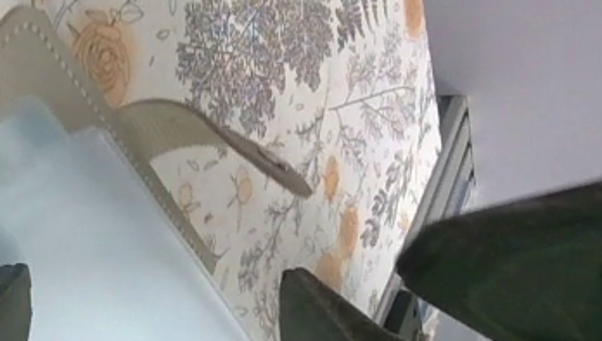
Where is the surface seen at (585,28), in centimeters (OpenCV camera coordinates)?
(19.3, -9.8, 56.0)

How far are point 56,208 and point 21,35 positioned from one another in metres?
0.046

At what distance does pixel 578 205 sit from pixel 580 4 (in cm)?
43.7

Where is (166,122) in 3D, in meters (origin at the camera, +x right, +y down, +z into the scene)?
(-0.045, -0.016, 0.243)

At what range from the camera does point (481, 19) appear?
0.576 m

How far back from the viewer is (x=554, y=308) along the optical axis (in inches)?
6.05

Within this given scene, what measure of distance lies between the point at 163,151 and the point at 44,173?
82 mm

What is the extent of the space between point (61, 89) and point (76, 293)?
0.174 ft

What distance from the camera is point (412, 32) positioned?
505 mm

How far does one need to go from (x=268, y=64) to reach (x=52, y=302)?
16.7 centimetres

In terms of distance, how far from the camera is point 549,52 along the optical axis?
57.9 centimetres

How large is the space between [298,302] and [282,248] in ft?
0.652

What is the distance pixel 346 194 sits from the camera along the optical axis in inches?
15.79

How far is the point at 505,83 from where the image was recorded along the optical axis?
23.83 inches

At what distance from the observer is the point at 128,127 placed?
219 millimetres

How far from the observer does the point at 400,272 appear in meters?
0.153

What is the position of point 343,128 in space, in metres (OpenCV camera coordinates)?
(0.020, -0.021, 0.395)

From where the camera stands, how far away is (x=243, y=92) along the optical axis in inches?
11.50
